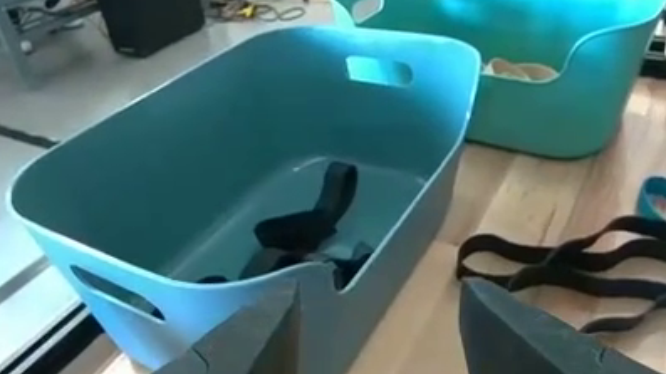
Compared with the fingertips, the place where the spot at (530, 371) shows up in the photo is lower.
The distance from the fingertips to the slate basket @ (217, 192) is 32.8cm.
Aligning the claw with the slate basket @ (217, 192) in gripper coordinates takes 10.4cm left and 7.4cm down.
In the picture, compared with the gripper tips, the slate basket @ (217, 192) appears higher.
